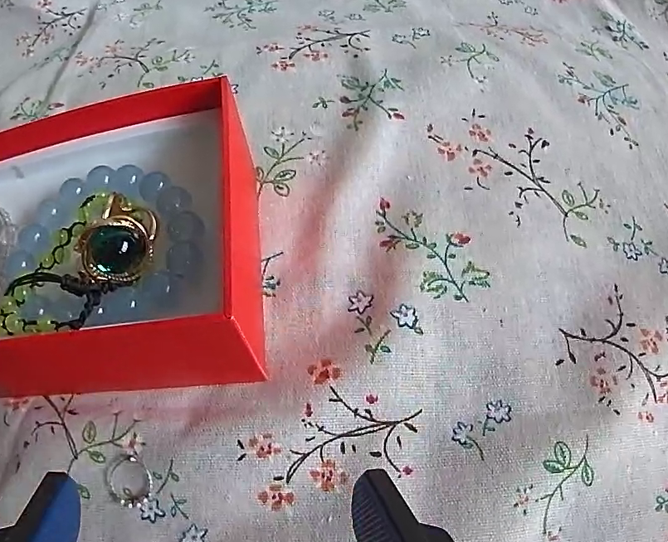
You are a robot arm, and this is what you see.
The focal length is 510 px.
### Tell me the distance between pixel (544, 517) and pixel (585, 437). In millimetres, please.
31

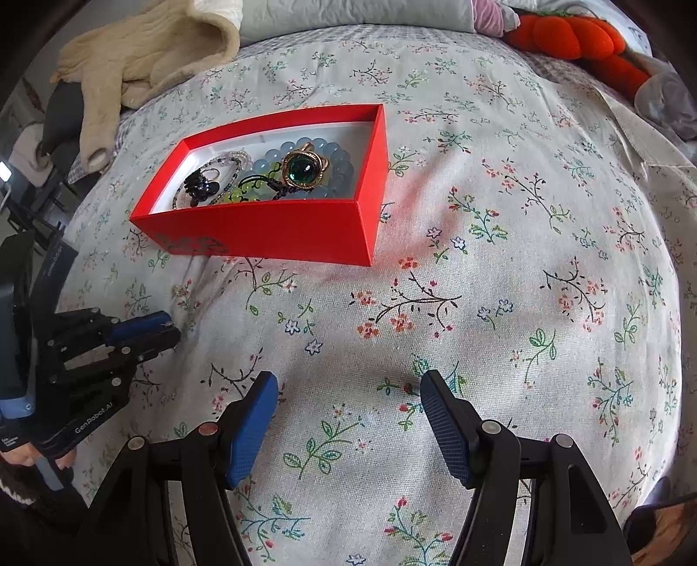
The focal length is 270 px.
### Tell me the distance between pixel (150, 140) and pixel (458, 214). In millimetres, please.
584

